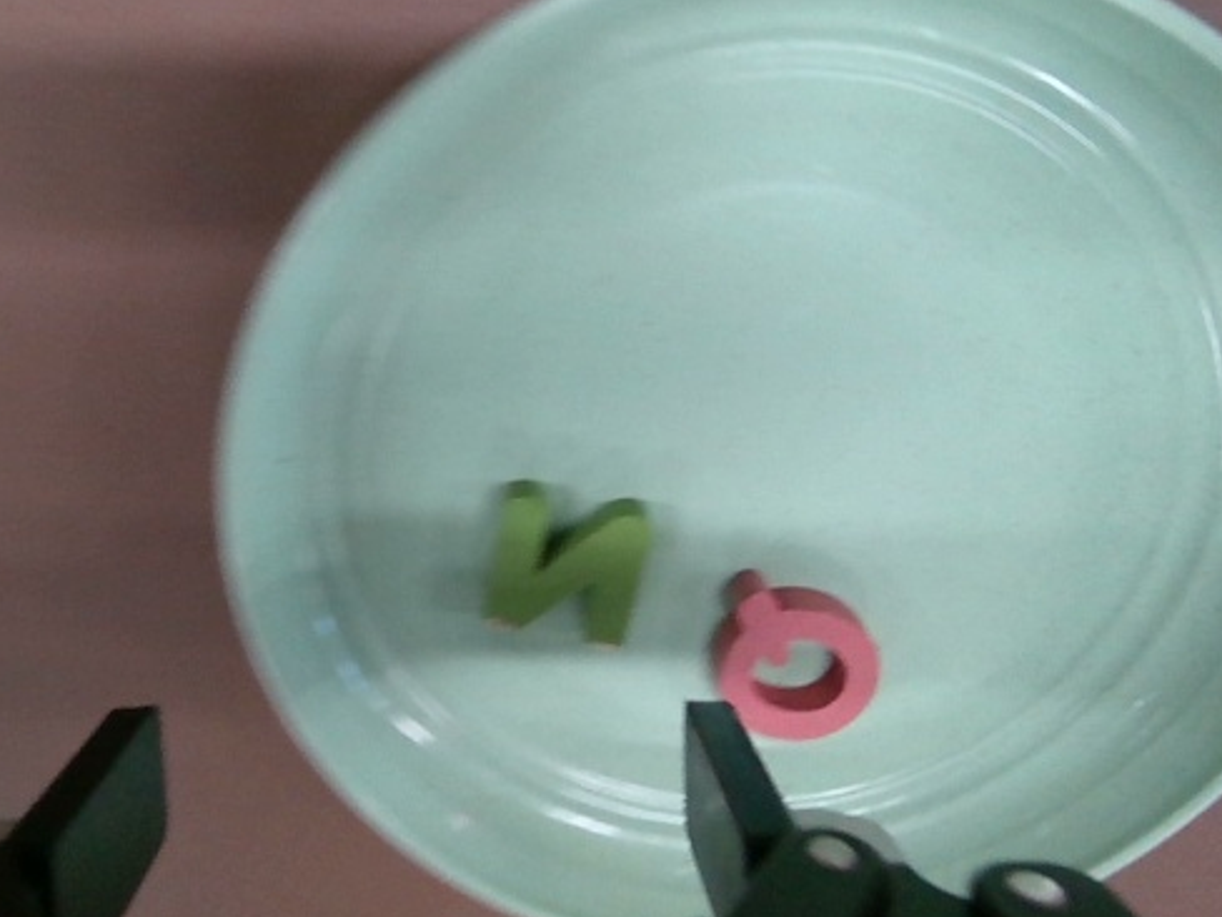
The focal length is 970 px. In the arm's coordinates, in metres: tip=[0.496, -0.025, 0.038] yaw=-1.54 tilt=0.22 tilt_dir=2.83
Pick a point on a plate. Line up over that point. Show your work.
Plate: at (840, 244)
Where the gripper would land: (446, 604)
Gap right in the picture ≈ 0.071 m
Gap up in the picture ≈ 0.075 m
Picture right, in the arm's axes = (cos(yaw), sin(yaw)) = (cos(-1.54), sin(-1.54)) = (0.031, -1.000)
Picture up, in the arm's axes = (-sin(yaw), cos(yaw)) = (1.000, 0.031)
Move = gap right * picture right + gap up * picture up = 0.071 * (0.031, -1.000) + 0.075 * (1.000, 0.031) = (0.077, -0.069) m
New position = tip + move = (0.496, -0.025) + (0.077, -0.069) = (0.573, -0.094) m
Distance to move = sqrt(0.077^2 + (-0.069)^2) = 0.103 m
Lined up before the move (within 0.02 m)? 0.103 >= 0.02, so no
